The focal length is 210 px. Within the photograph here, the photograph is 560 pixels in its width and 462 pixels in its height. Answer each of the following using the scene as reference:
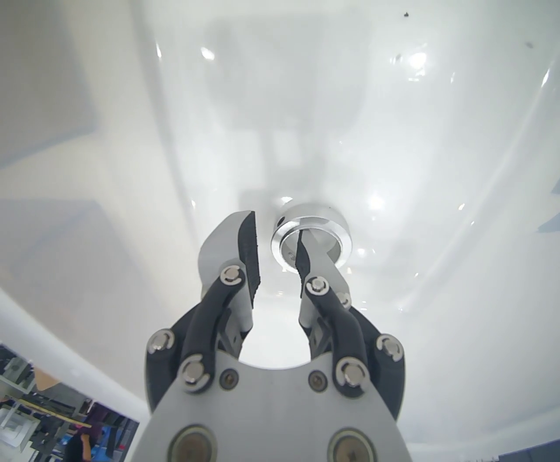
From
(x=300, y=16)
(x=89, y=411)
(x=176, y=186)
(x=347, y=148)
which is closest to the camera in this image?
(x=300, y=16)

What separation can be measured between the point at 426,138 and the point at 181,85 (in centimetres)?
11.9

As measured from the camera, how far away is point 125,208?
0.145m

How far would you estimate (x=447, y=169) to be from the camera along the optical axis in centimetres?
10.3

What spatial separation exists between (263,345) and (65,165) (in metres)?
0.249

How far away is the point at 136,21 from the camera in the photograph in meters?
0.081

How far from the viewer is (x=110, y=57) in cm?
9.0

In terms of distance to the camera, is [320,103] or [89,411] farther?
[89,411]

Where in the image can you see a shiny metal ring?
(314, 224)

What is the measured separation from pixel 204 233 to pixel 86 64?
0.109m

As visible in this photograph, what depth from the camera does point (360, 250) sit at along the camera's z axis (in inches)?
5.59

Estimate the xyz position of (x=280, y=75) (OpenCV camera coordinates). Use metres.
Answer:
(0.003, -0.069, 0.088)

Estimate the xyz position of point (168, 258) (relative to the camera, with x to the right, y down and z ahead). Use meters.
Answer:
(-0.087, 0.020, 0.172)

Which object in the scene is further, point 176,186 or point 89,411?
point 89,411

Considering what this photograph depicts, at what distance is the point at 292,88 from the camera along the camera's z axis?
0.090 m

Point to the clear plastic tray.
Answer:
[436,131]

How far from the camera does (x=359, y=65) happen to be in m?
0.082

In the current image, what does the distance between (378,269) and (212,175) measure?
0.426 feet

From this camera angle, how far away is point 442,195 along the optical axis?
0.111 meters
